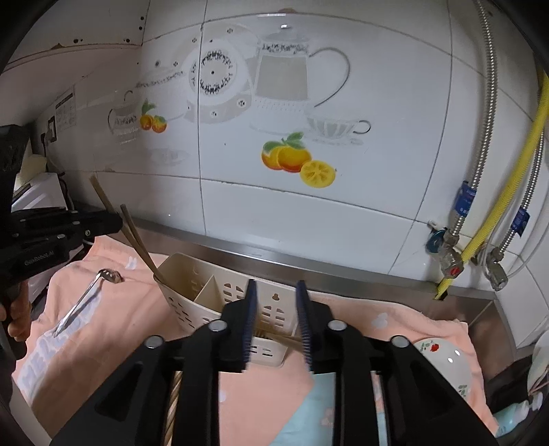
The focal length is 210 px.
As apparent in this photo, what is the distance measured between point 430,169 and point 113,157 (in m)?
0.557

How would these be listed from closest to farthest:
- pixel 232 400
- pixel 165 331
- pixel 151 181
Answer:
pixel 232 400 → pixel 165 331 → pixel 151 181

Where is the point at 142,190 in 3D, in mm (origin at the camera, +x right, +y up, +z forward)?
(-261, 84, 355)

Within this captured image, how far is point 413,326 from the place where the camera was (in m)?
0.304

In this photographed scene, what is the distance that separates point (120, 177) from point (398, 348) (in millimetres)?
497

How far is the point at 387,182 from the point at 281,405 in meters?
0.349

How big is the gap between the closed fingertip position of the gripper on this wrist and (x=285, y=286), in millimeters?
132

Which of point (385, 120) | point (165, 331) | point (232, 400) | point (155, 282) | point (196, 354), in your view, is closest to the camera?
point (196, 354)

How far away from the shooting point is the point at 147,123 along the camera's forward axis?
10.65 inches

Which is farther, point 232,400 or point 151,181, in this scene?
point 151,181

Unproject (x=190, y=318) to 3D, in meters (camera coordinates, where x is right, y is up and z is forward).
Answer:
(-0.115, -0.119, 0.261)

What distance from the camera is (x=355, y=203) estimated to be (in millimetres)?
270

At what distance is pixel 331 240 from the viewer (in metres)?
0.314

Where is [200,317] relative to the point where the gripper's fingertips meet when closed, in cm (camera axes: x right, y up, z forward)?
(-9.4, -7.0, 11.2)

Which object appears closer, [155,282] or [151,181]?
[151,181]

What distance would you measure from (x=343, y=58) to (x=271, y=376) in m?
0.447

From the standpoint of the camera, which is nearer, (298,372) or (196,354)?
(196,354)

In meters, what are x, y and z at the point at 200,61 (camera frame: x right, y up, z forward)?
(-0.099, 0.233, 0.204)

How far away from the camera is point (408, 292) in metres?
0.301

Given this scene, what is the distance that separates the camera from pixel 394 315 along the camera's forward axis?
1.041 feet

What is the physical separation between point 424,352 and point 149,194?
24.24 inches

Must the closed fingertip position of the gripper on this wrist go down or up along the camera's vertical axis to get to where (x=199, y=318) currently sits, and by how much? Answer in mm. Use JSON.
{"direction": "down", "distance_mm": 72}

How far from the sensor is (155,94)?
0.785ft

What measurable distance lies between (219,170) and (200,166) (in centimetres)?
3.3

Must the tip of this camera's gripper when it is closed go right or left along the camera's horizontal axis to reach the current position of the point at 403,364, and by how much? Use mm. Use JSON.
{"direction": "right", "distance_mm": 44}

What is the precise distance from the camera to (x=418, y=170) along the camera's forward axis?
0.218 meters

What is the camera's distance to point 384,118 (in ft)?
0.653
